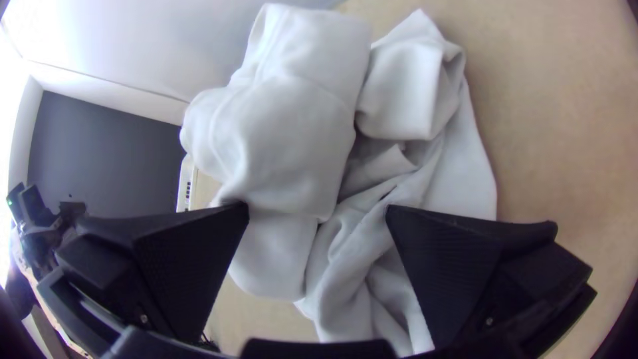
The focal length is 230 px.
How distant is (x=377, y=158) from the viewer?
0.11 m

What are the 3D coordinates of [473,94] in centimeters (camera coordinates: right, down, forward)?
(9.9, -3.7, 12.0)

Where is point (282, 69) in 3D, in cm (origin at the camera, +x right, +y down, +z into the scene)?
(-1.6, -3.6, 9.3)

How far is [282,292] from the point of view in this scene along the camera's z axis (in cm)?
10.3

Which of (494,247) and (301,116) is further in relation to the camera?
(301,116)

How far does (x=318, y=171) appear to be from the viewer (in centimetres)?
9.8

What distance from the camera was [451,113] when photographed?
0.10 m

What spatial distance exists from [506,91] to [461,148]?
0.05 meters

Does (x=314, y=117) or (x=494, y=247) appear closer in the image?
(x=494, y=247)

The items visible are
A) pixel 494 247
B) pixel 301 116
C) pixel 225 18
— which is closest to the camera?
pixel 494 247

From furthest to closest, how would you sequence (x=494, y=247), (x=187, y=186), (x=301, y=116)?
(x=187, y=186)
(x=301, y=116)
(x=494, y=247)

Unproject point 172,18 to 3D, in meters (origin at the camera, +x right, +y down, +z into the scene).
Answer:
(-0.356, -0.323, 0.396)

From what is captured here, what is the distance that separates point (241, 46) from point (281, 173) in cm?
55.6

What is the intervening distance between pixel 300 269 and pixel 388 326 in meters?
0.06

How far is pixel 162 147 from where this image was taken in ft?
4.35

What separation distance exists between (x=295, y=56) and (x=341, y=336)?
5.31 inches

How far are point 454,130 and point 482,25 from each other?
0.302 ft

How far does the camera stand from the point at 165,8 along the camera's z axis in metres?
0.36

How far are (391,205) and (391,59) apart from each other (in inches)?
2.68

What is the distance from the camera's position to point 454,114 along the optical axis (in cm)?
10.8

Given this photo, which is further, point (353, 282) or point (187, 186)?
point (187, 186)

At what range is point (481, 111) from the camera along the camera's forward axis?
0.376ft

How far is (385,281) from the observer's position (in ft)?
0.31
